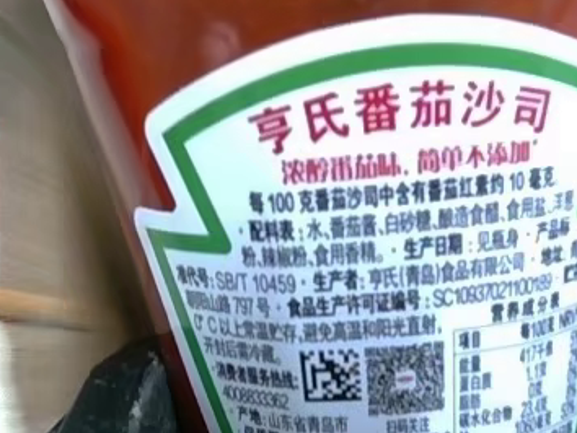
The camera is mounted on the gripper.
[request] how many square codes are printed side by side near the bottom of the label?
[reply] there are two of them.
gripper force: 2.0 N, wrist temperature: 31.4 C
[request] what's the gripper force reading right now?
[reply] the gripper force is 2.0 N.
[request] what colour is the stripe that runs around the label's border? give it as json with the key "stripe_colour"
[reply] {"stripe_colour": "green"}
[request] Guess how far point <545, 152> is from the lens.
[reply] Somewhere near 5.9 centimetres.
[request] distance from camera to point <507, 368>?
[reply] The camera is 6.3 centimetres from point <507, 368>.
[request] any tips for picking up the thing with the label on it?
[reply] grip its sides gently, don't squeeze hard
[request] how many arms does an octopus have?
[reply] an octopus has eight arms.
